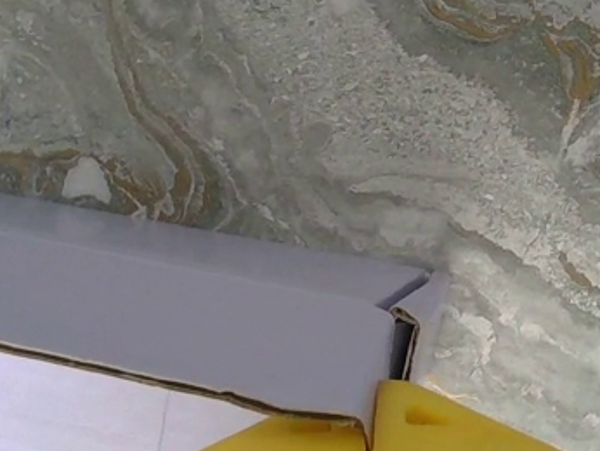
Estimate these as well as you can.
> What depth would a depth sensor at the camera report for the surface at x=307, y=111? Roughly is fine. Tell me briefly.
It's about 10 inches away.
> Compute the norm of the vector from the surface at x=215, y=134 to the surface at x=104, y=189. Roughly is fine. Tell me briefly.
They're about 2 inches apart.
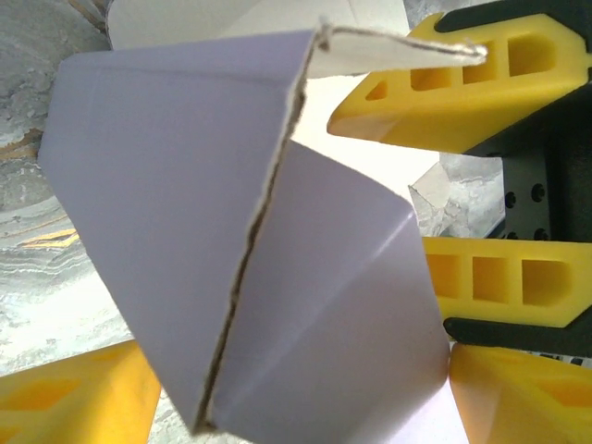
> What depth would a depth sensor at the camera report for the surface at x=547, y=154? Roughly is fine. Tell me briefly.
It's about 5 inches away.
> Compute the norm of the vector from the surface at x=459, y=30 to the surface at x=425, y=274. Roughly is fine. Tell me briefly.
They're about 3 inches apart.
